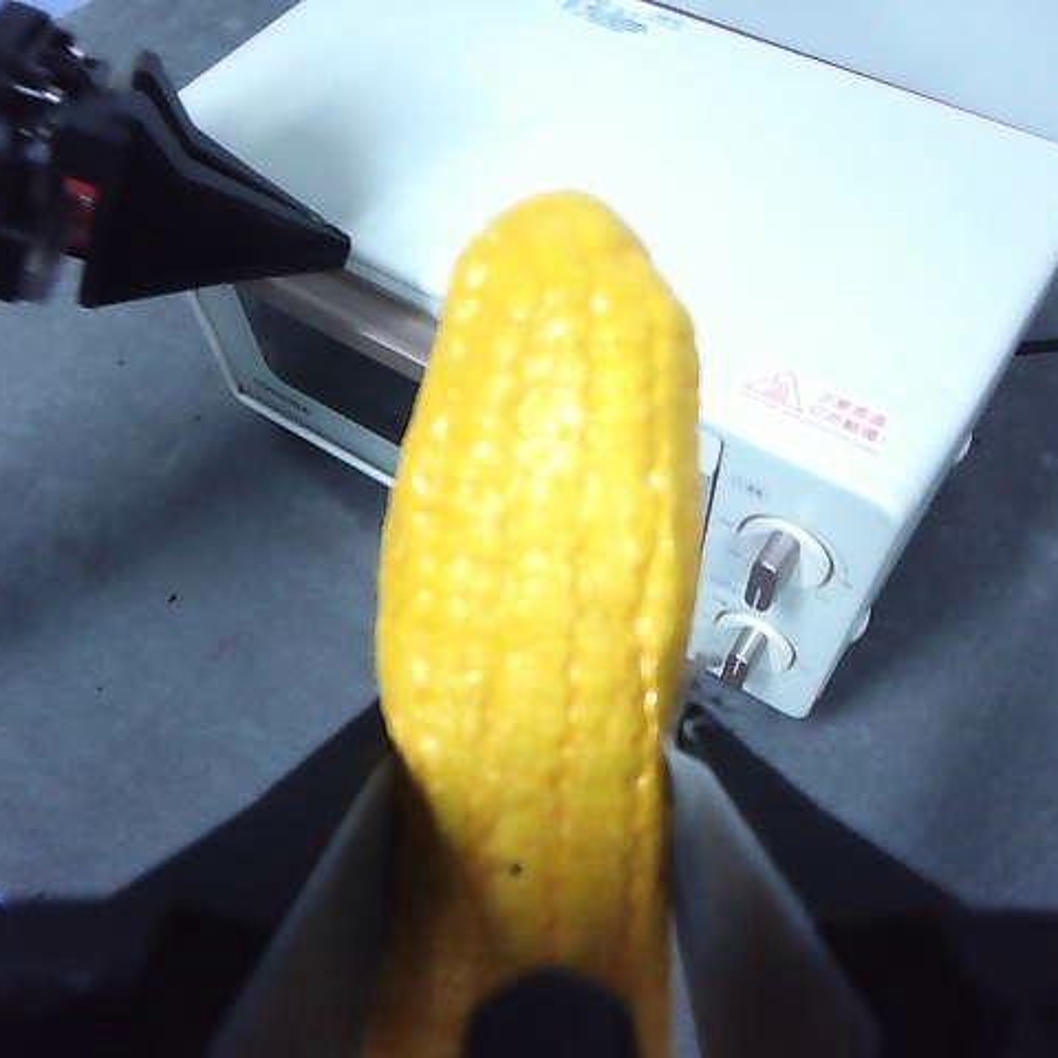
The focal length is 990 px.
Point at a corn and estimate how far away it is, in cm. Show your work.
Pixel: (541, 554)
Opposite edges: (377, 620), (689, 634)
Size in the image = sqrt((689 - 377)^2 + (634 - 620)^2) = 312 px
True size ≈ 3.4 cm
Depth = focal length * true size / size in the image = 990 * 3.4 / 312 = 10.8 cm
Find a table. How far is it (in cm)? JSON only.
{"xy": [102, 640], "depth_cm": 52.9}
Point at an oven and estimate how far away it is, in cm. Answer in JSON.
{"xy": [739, 221], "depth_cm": 39.4}
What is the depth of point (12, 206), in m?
0.329
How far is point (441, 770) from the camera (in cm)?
10.6
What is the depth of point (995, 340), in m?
0.358
